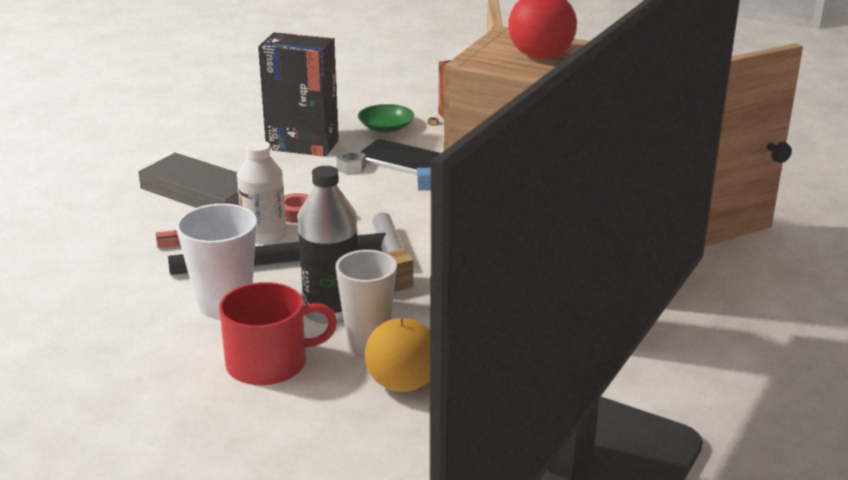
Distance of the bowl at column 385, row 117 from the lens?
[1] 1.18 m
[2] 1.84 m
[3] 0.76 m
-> [2] 1.84 m
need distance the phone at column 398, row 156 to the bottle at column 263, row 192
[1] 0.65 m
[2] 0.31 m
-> [2] 0.31 m
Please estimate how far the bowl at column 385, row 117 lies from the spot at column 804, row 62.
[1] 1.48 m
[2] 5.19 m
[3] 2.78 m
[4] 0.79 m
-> [4] 0.79 m
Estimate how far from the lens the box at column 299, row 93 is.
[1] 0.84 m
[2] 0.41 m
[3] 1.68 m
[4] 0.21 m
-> [3] 1.68 m
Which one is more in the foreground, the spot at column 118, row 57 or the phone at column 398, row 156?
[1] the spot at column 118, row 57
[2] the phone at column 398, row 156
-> [2] the phone at column 398, row 156
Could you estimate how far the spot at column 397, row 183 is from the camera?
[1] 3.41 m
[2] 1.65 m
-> [2] 1.65 m
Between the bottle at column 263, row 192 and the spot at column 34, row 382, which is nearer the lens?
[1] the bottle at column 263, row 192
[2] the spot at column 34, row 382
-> [2] the spot at column 34, row 382
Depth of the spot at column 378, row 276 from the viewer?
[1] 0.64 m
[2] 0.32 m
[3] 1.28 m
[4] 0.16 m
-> [3] 1.28 m
